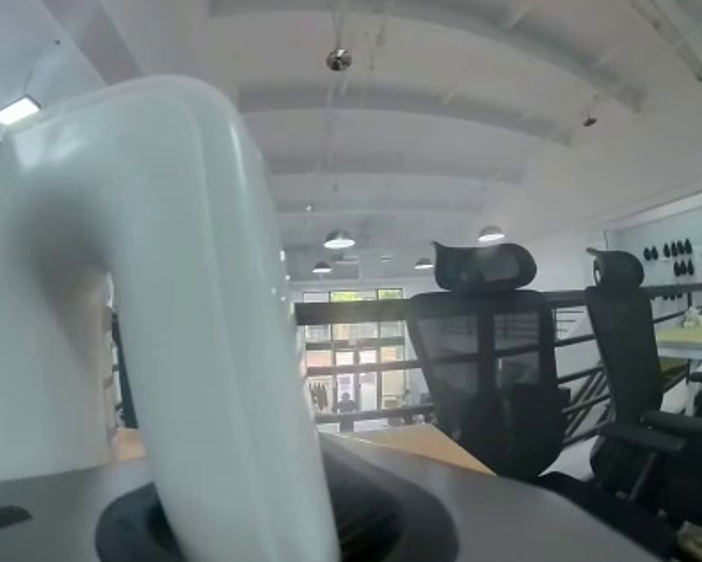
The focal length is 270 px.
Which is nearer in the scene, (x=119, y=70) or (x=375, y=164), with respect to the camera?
(x=119, y=70)

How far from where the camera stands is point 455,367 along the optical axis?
0.683 meters

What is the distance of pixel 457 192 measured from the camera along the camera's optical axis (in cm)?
544.0

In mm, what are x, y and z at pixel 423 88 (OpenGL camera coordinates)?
(1010, 2420, -3081)

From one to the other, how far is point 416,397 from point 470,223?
4.204m

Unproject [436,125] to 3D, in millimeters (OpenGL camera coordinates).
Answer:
(1305, 2241, -3695)

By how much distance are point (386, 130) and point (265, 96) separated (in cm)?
177.2

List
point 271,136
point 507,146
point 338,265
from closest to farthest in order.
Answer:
point 271,136, point 507,146, point 338,265

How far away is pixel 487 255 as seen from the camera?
31.89 inches

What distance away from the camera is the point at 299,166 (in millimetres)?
4402

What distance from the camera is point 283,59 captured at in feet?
7.812

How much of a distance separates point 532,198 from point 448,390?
5492mm

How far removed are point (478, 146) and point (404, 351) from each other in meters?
4.447

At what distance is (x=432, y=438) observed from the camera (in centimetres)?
45.0

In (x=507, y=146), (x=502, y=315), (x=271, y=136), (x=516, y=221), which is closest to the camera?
(x=502, y=315)

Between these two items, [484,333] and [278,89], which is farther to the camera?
[278,89]

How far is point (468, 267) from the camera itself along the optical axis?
78.2 centimetres

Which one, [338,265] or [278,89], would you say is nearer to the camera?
[278,89]

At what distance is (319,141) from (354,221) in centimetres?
234.7

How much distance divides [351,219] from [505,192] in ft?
10.811

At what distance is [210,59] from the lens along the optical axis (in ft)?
6.077

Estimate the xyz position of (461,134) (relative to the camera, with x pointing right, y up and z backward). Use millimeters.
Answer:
(1762, 2239, -3915)

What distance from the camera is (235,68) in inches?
91.87
